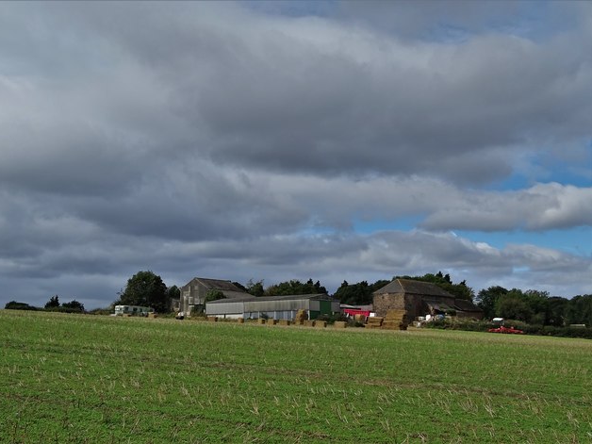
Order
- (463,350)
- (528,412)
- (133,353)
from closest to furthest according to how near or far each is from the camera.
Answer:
(528,412), (133,353), (463,350)

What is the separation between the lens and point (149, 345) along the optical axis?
32.1 meters

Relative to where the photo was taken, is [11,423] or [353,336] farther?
[353,336]

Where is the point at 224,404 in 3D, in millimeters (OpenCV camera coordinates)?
(-1768, 4546, 15312)

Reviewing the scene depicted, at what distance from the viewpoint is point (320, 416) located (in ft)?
48.3

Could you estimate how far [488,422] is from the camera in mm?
15226

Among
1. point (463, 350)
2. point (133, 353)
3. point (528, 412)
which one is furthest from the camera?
point (463, 350)

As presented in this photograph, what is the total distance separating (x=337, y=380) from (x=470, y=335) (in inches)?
2185

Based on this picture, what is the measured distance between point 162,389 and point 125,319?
213 feet

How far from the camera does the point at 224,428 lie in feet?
42.7

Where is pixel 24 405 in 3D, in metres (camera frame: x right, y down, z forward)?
(-6.23, 4.23, 14.17)

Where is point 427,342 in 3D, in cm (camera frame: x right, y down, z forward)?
(1036, 951, 4853)

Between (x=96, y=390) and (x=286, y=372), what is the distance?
28.2ft

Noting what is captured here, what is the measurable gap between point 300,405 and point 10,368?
10.0 m

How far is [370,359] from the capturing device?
30390 millimetres

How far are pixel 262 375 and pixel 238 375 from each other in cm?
99

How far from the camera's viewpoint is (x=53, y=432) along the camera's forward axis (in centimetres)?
1218

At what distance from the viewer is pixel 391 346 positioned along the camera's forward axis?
41.3 m

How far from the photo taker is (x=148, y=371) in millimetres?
20874

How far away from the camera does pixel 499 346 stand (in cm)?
4940

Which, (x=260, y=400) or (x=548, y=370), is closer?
(x=260, y=400)

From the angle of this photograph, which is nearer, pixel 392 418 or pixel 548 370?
pixel 392 418

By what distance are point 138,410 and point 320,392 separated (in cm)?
603
